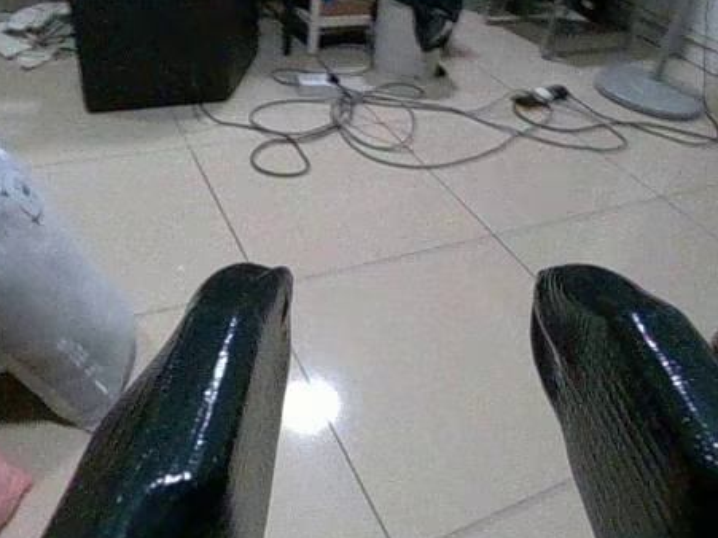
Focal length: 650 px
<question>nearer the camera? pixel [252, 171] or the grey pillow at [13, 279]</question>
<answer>The grey pillow at [13, 279] is closer to the camera.</answer>
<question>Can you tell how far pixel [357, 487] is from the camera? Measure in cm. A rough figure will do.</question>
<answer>Roughly 92 centimetres from the viewpoint.</answer>
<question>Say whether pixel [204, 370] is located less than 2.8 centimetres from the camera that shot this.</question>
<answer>No.</answer>
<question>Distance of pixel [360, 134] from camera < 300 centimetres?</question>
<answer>Yes.</answer>
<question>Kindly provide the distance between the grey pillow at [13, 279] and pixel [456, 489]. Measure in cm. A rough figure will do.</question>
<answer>It comes to 65 centimetres.</answer>
